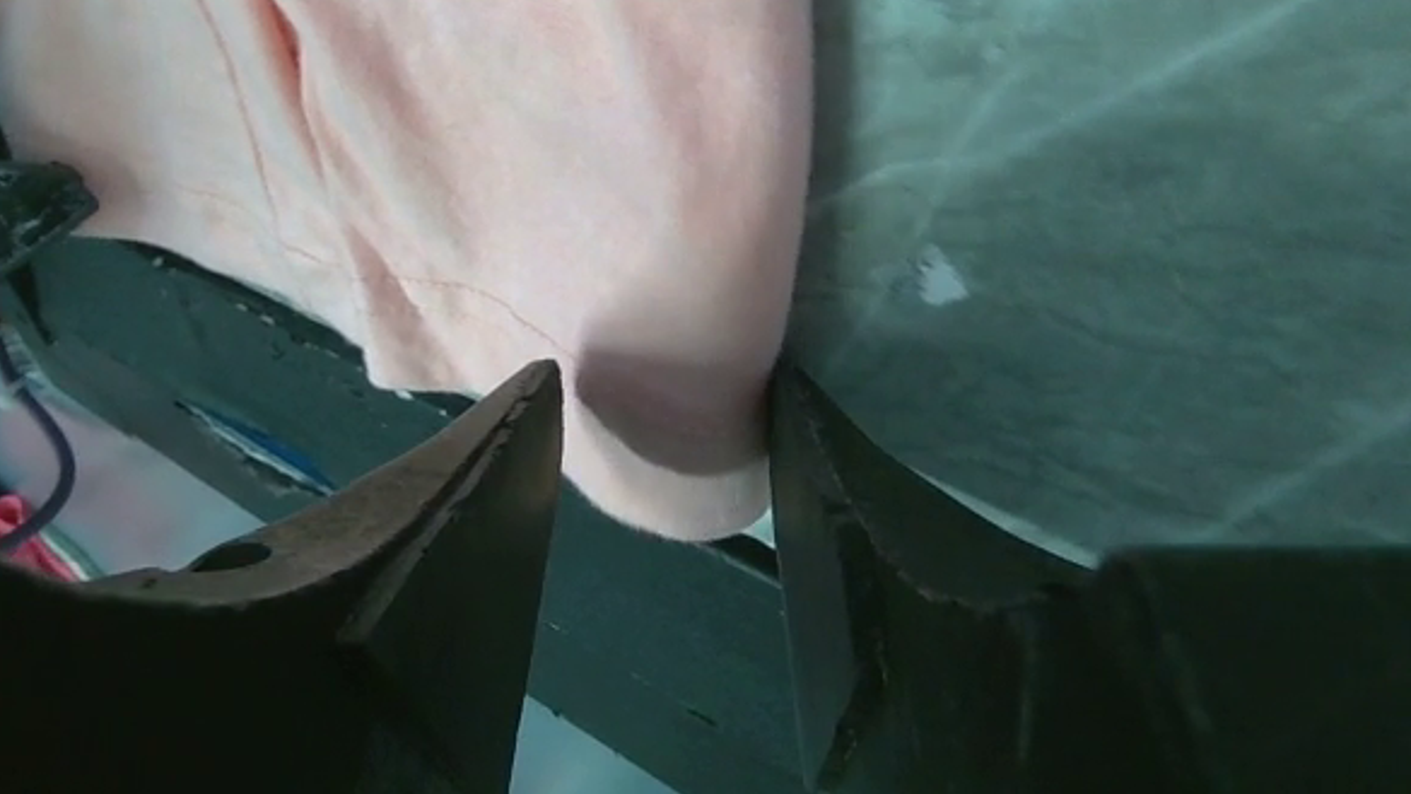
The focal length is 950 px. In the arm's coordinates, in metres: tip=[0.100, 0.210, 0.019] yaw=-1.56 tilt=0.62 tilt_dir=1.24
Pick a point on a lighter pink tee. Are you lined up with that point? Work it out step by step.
Lighter pink tee: pixel (396, 1)
Spot straight below the gripper: (663, 385)
Gap right in the image: about -0.045 m
Gap up in the image: about 0.052 m
Image right, in the arm's axes = (cos(yaw), sin(yaw)) = (cos(-1.56), sin(-1.56)) = (0.011, -1.000)
Image up, in the arm's axes = (-sin(yaw), cos(yaw)) = (1.000, 0.011)
Move = gap right * image right + gap up * image up = -0.045 * (0.011, -1.000) + 0.052 * (1.000, 0.011) = (0.052, 0.046) m
New position = tip + move = (0.100, 0.210) + (0.052, 0.046) = (0.152, 0.256) m
Distance to move = sqrt(0.052^2 + 0.046^2) = 0.069 m
Lined up (within 0.02 m)? 0.069 >= 0.02, so no
